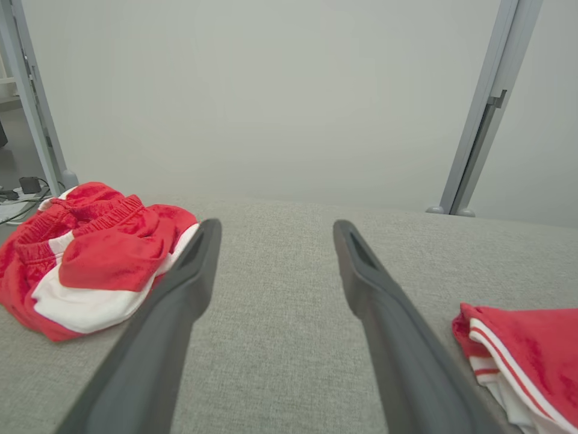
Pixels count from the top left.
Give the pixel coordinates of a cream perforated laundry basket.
not visible
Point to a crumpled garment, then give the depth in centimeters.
[88, 252], 22.0 cm
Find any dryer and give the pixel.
can't see any dryer
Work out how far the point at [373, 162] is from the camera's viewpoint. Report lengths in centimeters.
66.4 cm
